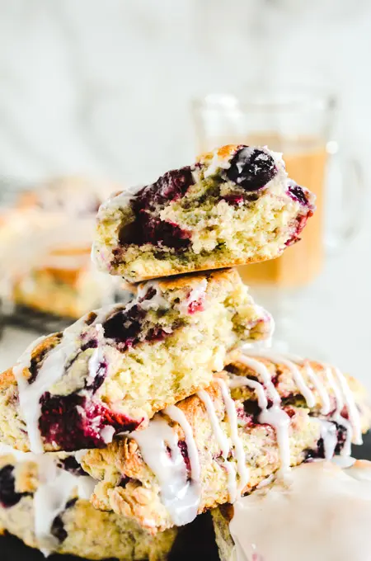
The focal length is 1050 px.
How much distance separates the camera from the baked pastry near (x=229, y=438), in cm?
The baked pastry near (x=229, y=438) sits about 34.4 cm away.
